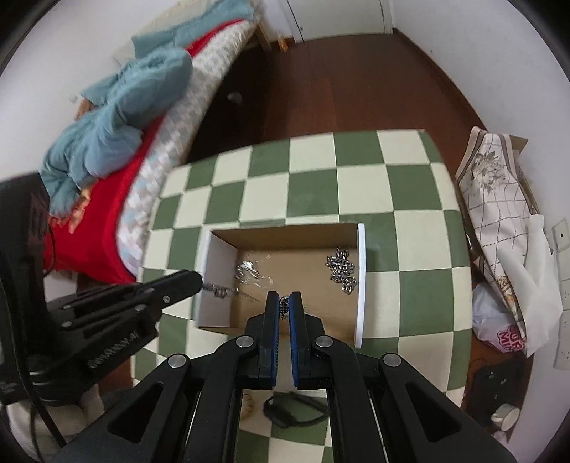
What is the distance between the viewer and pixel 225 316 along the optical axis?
286mm

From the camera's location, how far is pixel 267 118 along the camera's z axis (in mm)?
1097

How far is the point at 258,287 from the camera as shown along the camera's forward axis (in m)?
0.299

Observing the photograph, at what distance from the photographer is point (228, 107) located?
1.269m

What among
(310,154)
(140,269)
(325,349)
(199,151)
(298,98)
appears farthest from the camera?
(199,151)

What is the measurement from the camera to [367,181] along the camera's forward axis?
0.298 meters

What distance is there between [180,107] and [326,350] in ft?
2.632

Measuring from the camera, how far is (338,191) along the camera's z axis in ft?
1.013

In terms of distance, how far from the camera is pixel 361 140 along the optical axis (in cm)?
32.4

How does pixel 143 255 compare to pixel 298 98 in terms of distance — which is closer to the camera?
pixel 143 255

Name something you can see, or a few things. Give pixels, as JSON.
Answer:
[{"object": "black band", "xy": [296, 409]}]

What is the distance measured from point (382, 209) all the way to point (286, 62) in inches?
67.94

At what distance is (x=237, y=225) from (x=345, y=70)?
141.2cm

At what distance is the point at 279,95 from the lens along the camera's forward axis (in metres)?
1.149

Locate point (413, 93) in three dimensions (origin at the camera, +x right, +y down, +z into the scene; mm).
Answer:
(733, -842, 867)

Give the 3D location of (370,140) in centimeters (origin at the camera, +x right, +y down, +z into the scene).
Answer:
(14.5, -16.9, 31.8)

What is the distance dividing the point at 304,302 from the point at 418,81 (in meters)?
1.476

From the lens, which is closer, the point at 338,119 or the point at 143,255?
the point at 143,255
